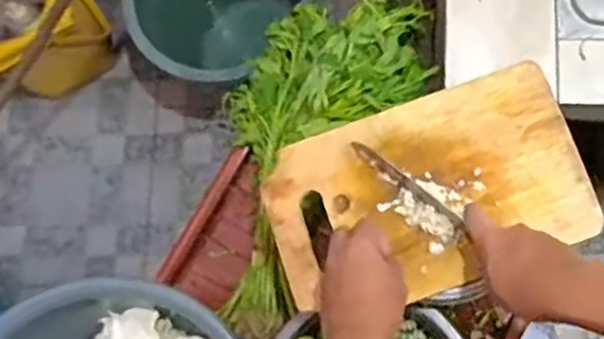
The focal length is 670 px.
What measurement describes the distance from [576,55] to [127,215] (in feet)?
3.495

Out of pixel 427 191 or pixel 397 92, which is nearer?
pixel 427 191

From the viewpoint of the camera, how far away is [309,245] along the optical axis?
0.633m

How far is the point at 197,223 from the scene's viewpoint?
2.837ft

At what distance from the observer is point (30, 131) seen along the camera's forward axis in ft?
5.218

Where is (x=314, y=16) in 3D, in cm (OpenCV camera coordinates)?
(1.9, -19.6, 87.1)

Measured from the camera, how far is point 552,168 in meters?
0.589

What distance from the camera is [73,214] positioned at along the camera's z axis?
1.540 meters

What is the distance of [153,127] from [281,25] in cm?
72.5

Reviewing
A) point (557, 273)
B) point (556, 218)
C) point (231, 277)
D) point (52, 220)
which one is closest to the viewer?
point (557, 273)

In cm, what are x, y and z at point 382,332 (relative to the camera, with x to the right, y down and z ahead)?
(6.2, 12.5, 49.8)

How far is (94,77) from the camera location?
1565 mm

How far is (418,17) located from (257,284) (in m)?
0.384

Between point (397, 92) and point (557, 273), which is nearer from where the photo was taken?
point (557, 273)

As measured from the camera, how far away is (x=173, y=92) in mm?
1559

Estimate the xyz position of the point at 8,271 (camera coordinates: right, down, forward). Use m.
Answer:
(-0.616, 0.222, 1.542)

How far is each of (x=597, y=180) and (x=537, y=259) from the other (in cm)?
92.8

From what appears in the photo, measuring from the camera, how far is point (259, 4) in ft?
4.764

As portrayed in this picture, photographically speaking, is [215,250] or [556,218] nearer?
[556,218]

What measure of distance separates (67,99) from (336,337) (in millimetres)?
1226

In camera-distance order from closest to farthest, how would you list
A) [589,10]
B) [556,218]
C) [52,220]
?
[556,218] < [589,10] < [52,220]

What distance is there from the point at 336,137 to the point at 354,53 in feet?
0.626

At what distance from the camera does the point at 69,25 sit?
4.699 ft
